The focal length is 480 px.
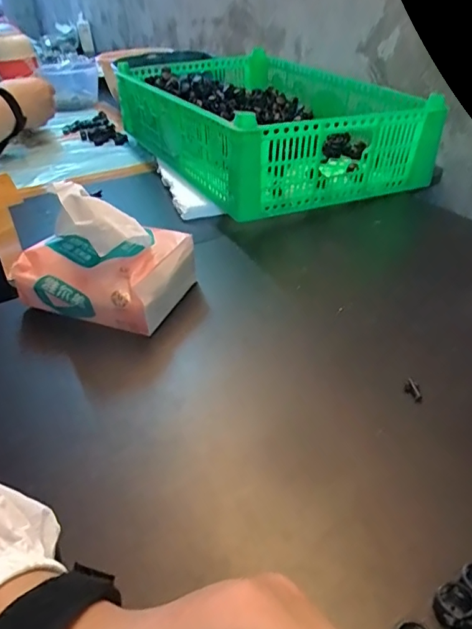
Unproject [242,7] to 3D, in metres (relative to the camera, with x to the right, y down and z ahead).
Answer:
(0.014, -0.644, 1.007)

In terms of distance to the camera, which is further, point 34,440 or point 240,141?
point 240,141

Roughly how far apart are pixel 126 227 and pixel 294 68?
0.586 m

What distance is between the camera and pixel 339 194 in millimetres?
589

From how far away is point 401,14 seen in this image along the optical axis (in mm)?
681

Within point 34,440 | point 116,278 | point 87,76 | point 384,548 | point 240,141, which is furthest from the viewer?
point 87,76

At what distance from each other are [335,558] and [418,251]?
0.345 metres

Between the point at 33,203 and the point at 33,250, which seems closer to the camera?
the point at 33,250

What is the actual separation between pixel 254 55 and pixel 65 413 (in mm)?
789

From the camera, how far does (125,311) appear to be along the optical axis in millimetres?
391

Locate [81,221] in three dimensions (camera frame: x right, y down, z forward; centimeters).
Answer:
(-12.3, -7.5, 38.5)

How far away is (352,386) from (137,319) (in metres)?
0.179

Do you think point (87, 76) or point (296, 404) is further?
point (87, 76)

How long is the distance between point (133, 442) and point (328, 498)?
131 millimetres

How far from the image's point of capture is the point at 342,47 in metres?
0.787

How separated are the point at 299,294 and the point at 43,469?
0.853 feet

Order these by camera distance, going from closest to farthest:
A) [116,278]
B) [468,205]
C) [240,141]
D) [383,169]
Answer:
1. [116,278]
2. [240,141]
3. [383,169]
4. [468,205]

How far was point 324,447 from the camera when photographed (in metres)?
0.306

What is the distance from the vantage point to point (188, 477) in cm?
29.3

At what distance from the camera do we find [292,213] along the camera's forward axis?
22.55 inches

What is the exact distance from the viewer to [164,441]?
12.55 inches

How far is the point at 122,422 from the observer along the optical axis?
13.21 inches

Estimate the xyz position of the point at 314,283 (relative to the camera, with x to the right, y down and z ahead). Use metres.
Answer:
(0.076, -0.030, 0.466)
